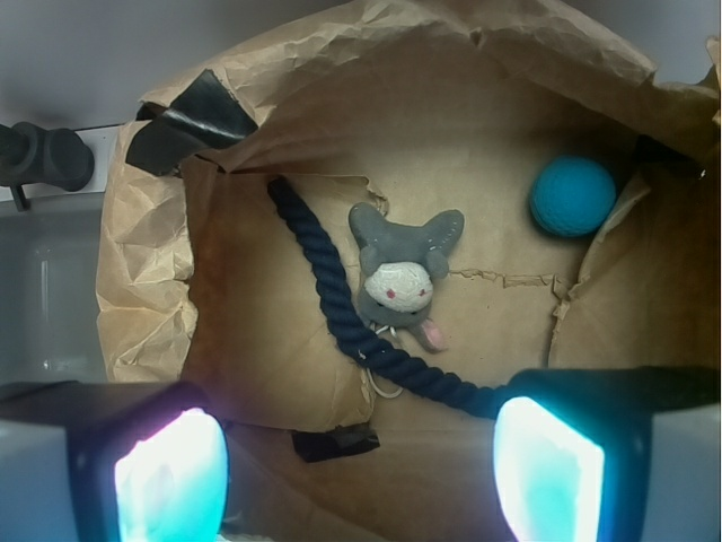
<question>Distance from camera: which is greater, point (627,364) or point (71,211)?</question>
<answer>point (71,211)</answer>
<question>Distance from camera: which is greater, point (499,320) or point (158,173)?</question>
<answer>point (499,320)</answer>
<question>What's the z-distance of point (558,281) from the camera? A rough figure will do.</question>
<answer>21 centimeters</answer>
